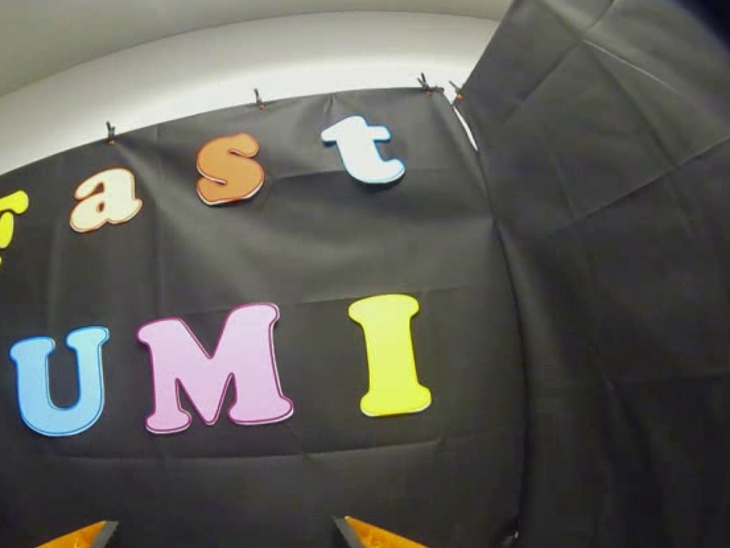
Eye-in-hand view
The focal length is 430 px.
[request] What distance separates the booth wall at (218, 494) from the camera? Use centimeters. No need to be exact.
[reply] It's about 74 cm away.
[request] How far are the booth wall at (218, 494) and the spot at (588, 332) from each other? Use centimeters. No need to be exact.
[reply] The distance is about 85 cm.
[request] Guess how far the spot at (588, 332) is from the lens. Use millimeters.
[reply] The camera is 781 mm from the spot at (588, 332).
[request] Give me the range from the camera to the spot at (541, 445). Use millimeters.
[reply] It's roughly 799 mm from the lens.
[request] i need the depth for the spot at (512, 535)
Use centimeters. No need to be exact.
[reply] Somewhere near 76 cm.
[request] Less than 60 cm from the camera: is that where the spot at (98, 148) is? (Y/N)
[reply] N
